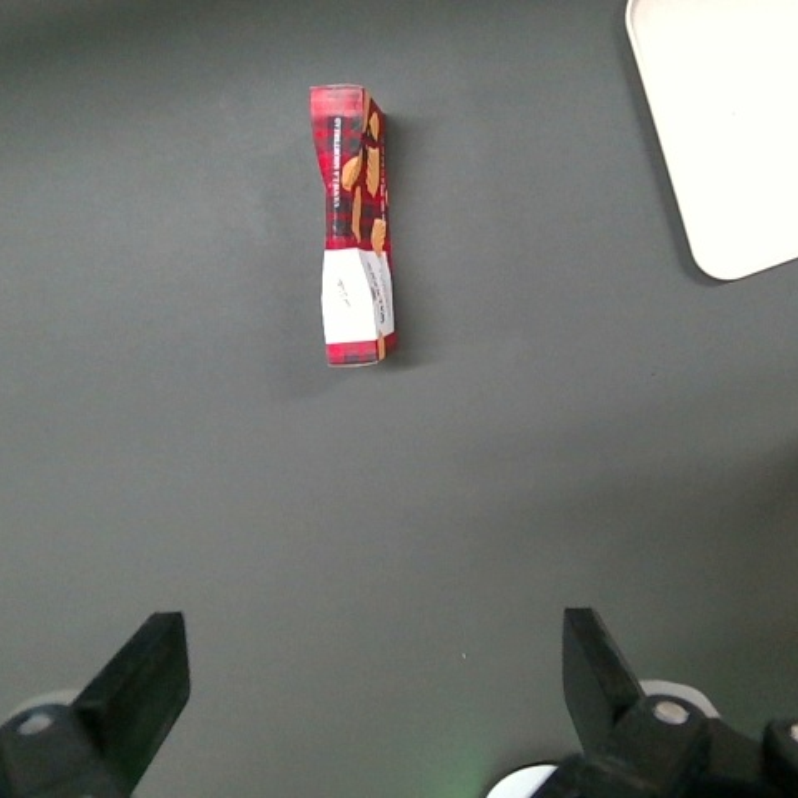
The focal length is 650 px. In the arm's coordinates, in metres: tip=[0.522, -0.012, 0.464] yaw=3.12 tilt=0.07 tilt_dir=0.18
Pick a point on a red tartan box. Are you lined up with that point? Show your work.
Red tartan box: pixel (348, 117)
Going straight down, the gripper lands at: (433, 375)
Offset right in the image ~ -0.059 m
Offset up in the image ~ 0.209 m
Image right, in the arm's axes = (cos(yaw), sin(yaw)) = (cos(3.12), sin(3.12)) = (-1.000, 0.022)
Image up, in the arm's axes = (-sin(yaw), cos(yaw)) = (-0.022, -1.000)
Move = offset right * image right + offset up * image up = -0.059 * (-1.000, 0.022) + 0.209 * (-0.022, -1.000) = (0.054, -0.210) m
Goal = tip + move = (0.522, -0.012) + (0.054, -0.210) = (0.576, -0.222) m
Distance to move = sqrt(0.054**2 + (-0.210)**2) = 0.217 m
Lined up (within 0.02 m)? 0.217 >= 0.02, so no
